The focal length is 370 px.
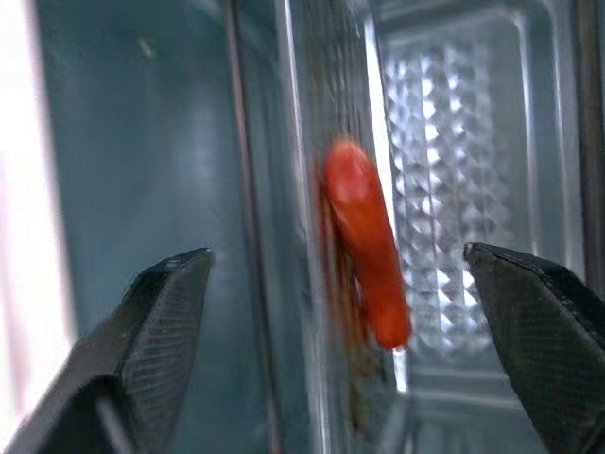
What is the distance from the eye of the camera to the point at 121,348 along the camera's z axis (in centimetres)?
6.0

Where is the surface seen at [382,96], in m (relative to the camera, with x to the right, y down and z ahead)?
(0.064, -0.099, 0.282)

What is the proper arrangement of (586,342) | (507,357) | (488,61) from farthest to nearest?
1. (488,61)
2. (507,357)
3. (586,342)

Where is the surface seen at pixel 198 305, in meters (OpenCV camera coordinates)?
(-0.024, 0.019, 0.089)

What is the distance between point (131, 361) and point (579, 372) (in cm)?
7.5

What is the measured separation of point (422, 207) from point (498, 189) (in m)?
0.053

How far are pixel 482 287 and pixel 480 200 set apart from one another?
0.638ft

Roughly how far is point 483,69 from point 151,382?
0.287 m

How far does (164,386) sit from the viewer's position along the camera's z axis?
68 mm

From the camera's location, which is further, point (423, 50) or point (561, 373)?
point (423, 50)

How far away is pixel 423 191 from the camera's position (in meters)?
0.281

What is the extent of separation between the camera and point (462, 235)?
0.273 meters

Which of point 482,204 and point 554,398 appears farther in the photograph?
point 482,204

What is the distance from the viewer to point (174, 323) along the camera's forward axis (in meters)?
0.074

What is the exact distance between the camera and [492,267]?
8.8cm

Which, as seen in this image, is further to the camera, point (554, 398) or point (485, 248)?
point (485, 248)

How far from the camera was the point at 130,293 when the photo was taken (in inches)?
2.79

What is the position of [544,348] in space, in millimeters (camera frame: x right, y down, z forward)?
(47, 23, 70)

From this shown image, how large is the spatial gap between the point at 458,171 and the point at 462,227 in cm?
4.1

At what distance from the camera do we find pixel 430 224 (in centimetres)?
27.9

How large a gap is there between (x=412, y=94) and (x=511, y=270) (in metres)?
0.232

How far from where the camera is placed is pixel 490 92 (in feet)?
0.853

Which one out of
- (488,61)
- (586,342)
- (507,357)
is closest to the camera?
(586,342)
